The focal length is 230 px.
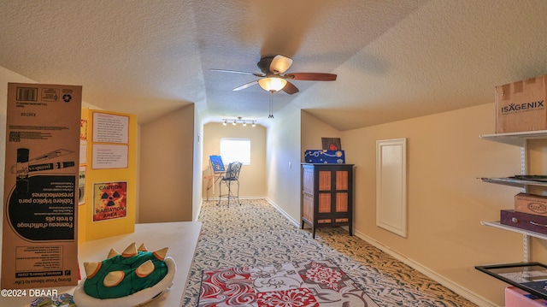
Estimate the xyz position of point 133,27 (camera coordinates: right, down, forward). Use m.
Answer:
(-0.92, -0.83, 1.50)

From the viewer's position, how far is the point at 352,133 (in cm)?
412

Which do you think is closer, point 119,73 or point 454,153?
point 119,73

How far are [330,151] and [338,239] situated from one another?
58.5 inches

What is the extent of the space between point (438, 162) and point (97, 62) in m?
3.35

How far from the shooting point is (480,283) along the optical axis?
2078 mm

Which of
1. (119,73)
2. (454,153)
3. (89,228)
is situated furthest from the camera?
(454,153)

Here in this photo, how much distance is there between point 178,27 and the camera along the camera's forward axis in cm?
170

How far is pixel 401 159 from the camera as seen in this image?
9.88ft

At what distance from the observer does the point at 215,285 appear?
7.82 ft

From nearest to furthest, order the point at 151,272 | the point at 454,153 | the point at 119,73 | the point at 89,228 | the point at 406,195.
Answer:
the point at 151,272 < the point at 89,228 < the point at 119,73 < the point at 454,153 < the point at 406,195

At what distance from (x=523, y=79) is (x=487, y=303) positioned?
1897 mm

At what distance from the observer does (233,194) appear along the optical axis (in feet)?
23.8

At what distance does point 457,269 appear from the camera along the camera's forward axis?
7.50 feet

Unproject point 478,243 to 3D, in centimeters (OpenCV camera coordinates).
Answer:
(191, 84, 212)

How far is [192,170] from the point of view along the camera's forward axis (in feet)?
12.4

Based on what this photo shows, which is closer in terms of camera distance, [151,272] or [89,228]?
[151,272]

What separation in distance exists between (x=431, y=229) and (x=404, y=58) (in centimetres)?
191

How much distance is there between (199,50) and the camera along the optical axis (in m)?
2.20

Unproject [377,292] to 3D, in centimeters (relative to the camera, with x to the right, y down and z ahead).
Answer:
(103, 139, 226)

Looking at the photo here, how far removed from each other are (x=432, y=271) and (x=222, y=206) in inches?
190

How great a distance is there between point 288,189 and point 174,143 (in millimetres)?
2581
